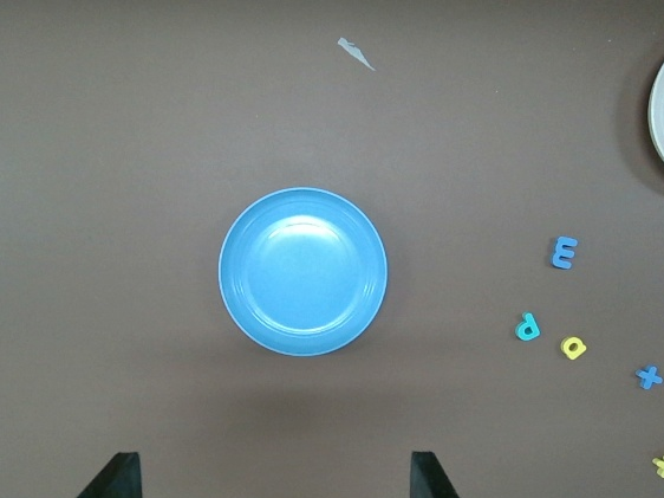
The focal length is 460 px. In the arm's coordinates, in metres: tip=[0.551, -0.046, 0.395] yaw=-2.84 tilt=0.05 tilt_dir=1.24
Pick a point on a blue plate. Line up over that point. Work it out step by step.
Blue plate: at (304, 257)
Where the gripper would land: (307, 298)
Gap right in the image: about -0.004 m
Gap up in the image: about 0.049 m
Image right, in the arm's axes = (cos(yaw), sin(yaw)) = (cos(-2.84), sin(-2.84)) = (-0.955, -0.297)
Image up, in the arm's axes = (-sin(yaw), cos(yaw)) = (0.297, -0.955)
Move = gap right * image right + gap up * image up = -0.004 * (-0.955, -0.297) + 0.049 * (0.297, -0.955) = (0.018, -0.046) m
Target = tip + move = (0.551, -0.046) + (0.018, -0.046) = (0.569, -0.092) m
Length of the move = sqrt(0.018^2 + (-0.046)^2) = 0.049 m
Lined up before moving (within 0.02 m)? 0.049 >= 0.02, so no
